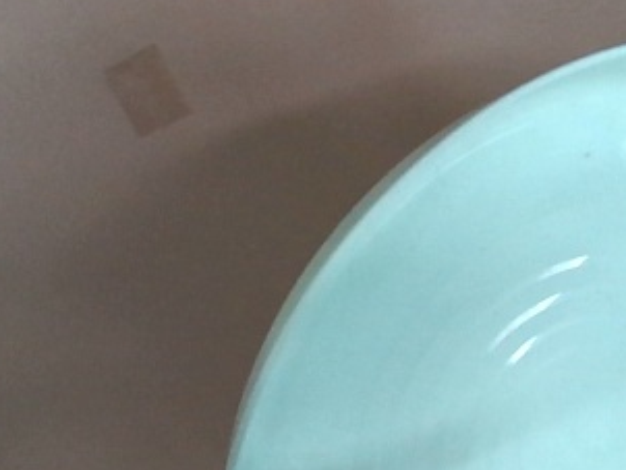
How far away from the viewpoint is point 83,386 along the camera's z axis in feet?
1.159

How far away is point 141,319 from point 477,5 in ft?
0.603

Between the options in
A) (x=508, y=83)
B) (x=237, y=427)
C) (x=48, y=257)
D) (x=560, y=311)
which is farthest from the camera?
(x=48, y=257)

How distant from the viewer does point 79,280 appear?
0.335m

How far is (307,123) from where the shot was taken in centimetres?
30.4

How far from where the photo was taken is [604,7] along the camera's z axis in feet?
0.927

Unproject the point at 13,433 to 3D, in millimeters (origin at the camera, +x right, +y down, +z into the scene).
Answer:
(-139, 92, 366)

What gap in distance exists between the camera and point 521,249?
0.514ft

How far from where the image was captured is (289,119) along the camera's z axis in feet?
0.999

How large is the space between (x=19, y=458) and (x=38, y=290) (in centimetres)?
9.0

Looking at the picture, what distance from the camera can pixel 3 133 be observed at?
31.4cm

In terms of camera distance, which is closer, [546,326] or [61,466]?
[546,326]

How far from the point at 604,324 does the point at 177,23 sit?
0.632 ft

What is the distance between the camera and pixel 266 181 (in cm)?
31.4

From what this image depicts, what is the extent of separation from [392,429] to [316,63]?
0.557 ft

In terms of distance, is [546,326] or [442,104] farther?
[442,104]

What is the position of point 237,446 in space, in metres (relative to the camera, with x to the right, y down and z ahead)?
(-0.014, 0.038, 0.144)
